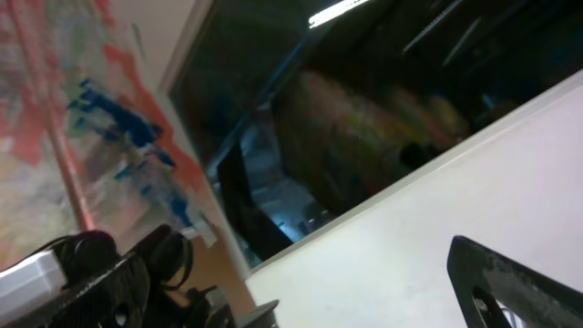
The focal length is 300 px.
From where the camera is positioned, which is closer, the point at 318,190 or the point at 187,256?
the point at 187,256

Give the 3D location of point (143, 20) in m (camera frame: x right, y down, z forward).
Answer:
(-0.941, -0.922, 1.901)

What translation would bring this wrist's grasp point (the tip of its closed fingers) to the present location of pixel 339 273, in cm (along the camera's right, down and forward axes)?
(14.2, 27.7, 73.3)

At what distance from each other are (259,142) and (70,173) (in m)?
1.29

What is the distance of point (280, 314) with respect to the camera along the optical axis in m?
1.03

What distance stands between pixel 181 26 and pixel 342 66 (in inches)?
44.32

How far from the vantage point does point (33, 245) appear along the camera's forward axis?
104.8cm

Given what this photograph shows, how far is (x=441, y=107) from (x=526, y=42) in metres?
0.50

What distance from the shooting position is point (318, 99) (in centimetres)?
223.7

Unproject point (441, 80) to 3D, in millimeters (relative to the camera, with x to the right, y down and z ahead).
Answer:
(932, -500, 1793)

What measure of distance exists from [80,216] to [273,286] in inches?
32.98

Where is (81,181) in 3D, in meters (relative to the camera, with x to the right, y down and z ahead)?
(-0.893, 0.083, 1.264)

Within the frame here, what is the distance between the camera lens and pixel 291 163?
232.8 centimetres

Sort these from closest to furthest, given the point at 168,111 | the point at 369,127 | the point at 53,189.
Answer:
the point at 53,189, the point at 168,111, the point at 369,127

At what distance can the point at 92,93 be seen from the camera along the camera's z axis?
5.017ft

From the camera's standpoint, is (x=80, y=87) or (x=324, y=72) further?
(x=324, y=72)

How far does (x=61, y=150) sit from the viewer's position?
1.29 m

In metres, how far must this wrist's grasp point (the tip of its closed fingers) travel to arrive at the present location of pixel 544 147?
0.59

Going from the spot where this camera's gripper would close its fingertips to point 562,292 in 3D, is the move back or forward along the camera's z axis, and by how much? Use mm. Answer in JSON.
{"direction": "back", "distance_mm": 34}

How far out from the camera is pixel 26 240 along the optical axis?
1.05m

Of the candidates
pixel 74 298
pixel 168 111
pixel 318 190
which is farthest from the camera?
pixel 318 190

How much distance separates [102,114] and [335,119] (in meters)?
1.46

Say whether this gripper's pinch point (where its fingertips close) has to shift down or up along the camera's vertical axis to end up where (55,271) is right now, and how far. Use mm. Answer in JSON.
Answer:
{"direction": "down", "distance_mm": 94}

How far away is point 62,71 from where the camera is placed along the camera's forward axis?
1487 millimetres

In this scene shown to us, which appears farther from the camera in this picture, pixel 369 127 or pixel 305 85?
pixel 305 85

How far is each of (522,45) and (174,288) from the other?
196.5 centimetres

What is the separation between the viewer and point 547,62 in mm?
1490
